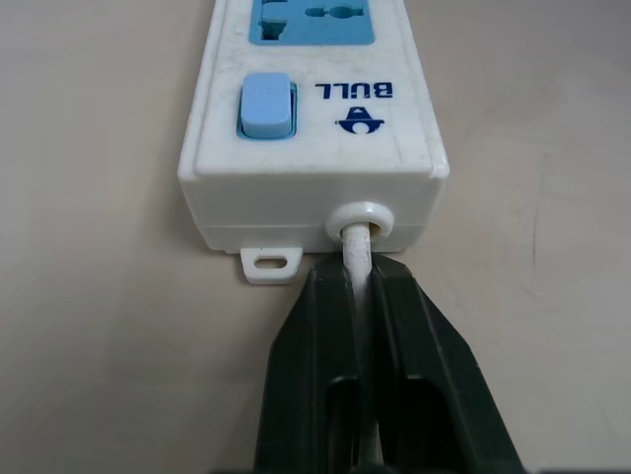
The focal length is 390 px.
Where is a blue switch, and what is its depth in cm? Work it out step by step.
Pixel: (266, 96)
Opposite edges: (241, 106), (292, 106)
Apparent size = 292 - 241 = 51 px
True size ≈ 1.2 cm
Depth = focal length × true size / apparent size = 390 × 1.2 / 51 = 9.2 cm
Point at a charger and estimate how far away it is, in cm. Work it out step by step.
Pixel: (312, 140)
Opposite edges: (184, 141), (442, 141)
Apparent size = 442 - 184 = 258 px
True size ≈ 6.0 cm
Depth = focal length × true size / apparent size = 390 × 6.0 / 258 = 9.1 cm
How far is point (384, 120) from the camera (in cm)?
9.3
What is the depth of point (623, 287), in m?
0.112
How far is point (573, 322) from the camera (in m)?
0.106
